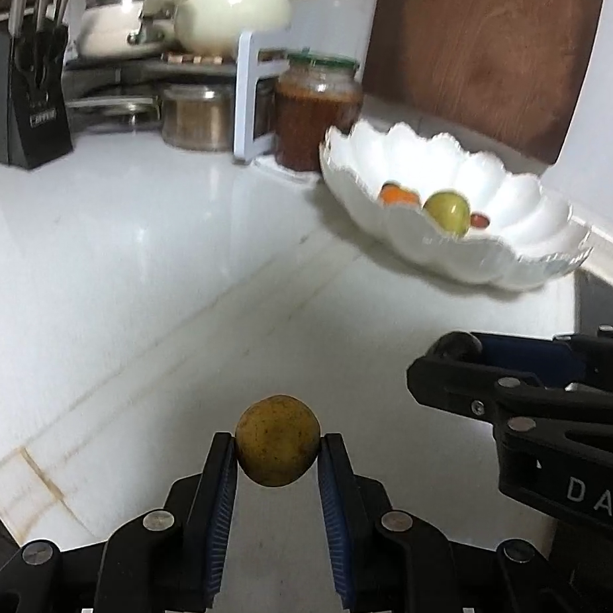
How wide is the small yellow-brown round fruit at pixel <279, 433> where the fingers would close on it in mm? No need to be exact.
24
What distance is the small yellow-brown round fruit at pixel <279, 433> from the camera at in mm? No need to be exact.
110
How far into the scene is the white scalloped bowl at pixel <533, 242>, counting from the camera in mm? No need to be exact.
367
